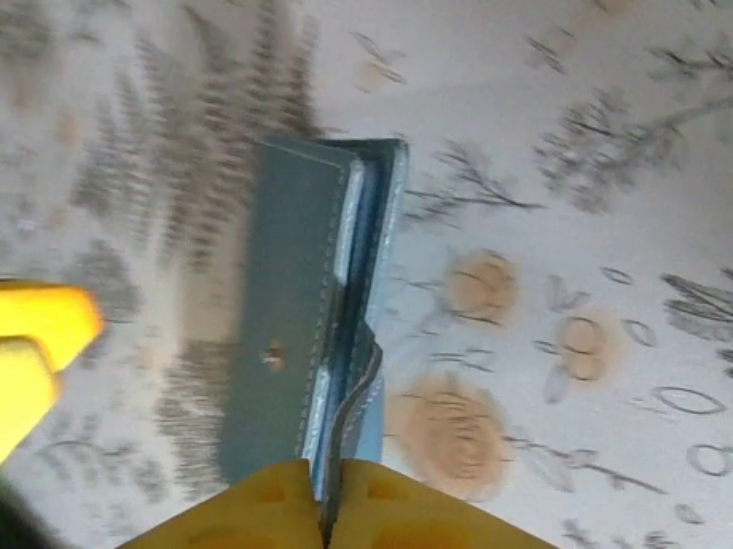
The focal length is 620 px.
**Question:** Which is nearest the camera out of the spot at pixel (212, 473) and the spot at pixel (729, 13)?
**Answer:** The spot at pixel (729, 13) is in front.

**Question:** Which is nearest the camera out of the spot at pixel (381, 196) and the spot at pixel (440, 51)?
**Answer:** The spot at pixel (381, 196) is in front.

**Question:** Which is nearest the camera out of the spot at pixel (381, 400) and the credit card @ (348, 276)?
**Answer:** The credit card @ (348, 276) is in front.

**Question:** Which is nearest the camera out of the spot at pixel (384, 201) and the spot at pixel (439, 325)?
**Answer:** The spot at pixel (384, 201) is in front.

